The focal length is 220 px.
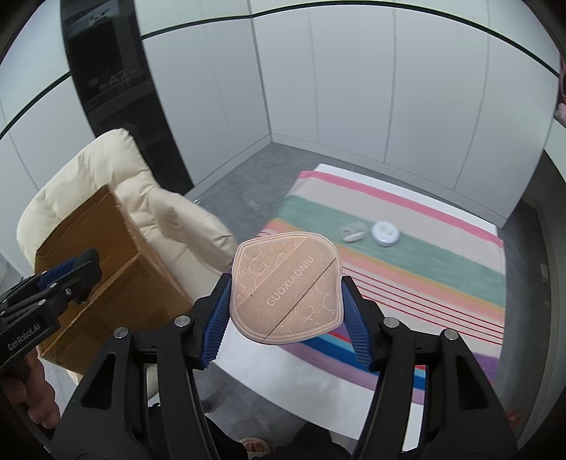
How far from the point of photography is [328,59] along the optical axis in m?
0.93

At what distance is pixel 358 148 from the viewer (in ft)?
4.08

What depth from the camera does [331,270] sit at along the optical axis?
11.2 centimetres

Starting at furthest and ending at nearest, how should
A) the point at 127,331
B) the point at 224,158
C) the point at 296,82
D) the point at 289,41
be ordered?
the point at 224,158 > the point at 296,82 > the point at 289,41 > the point at 127,331

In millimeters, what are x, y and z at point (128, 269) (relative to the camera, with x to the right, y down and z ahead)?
(-189, 56, 212)

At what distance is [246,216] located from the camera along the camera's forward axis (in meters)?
1.14

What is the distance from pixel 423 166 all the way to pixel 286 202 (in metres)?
0.98

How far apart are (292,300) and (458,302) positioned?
0.38 metres

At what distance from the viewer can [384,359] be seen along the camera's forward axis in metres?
0.06

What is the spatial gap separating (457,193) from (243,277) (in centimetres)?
134.8

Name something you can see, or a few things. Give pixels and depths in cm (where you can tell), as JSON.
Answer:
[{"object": "peach makeup puff", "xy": [286, 288], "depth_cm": 10.4}, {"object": "white round case", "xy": [385, 233], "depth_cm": 38.7}, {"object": "striped cloth", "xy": [424, 282], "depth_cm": 32.4}, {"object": "clear lid", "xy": [353, 232]}]

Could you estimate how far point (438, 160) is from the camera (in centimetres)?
93.5

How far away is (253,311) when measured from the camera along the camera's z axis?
0.10 m

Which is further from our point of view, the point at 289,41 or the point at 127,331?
the point at 289,41

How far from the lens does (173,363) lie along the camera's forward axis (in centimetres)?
5.0

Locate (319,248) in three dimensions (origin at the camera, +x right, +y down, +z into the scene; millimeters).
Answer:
(20, 14, 118)

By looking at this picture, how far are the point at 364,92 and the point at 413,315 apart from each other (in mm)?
1104

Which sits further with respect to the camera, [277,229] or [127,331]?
[277,229]
